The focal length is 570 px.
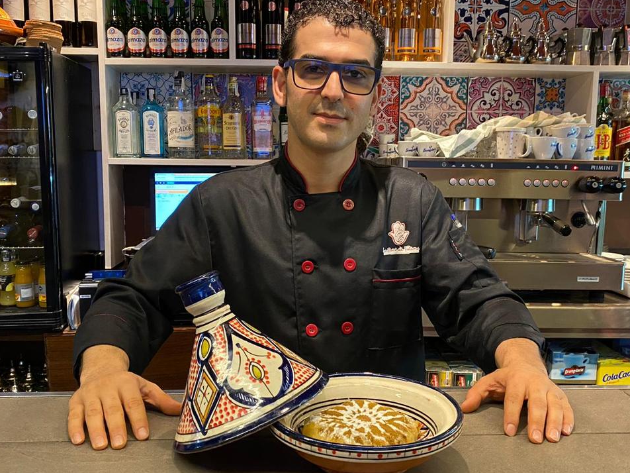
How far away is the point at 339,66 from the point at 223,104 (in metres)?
1.57

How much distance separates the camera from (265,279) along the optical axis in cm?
137

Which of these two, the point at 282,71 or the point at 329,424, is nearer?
the point at 329,424

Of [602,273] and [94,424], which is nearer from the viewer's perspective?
[94,424]

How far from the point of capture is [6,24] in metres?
2.24

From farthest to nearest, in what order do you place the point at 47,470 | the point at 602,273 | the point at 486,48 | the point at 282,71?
the point at 486,48, the point at 602,273, the point at 282,71, the point at 47,470

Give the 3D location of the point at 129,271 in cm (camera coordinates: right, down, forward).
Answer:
(-42, 8, 127)

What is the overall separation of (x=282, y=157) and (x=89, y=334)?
654 millimetres

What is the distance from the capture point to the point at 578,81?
2710mm

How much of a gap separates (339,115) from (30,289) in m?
1.81

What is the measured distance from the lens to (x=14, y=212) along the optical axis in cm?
248

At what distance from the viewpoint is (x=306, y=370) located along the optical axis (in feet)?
2.28

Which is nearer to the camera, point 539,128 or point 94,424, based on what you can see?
point 94,424

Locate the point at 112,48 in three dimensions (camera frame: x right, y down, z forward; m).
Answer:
(-0.88, -0.82, 2.45)

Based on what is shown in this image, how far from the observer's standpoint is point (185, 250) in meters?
1.35

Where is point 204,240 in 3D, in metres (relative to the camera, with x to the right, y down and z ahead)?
(-0.27, 0.01, 1.38)

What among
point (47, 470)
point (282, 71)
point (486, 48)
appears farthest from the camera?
point (486, 48)

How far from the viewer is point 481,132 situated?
2346 mm

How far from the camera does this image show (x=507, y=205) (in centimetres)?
238

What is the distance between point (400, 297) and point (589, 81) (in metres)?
1.81

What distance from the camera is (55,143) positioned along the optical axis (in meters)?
2.30

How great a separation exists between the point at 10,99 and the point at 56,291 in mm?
837

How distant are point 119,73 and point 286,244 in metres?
1.76
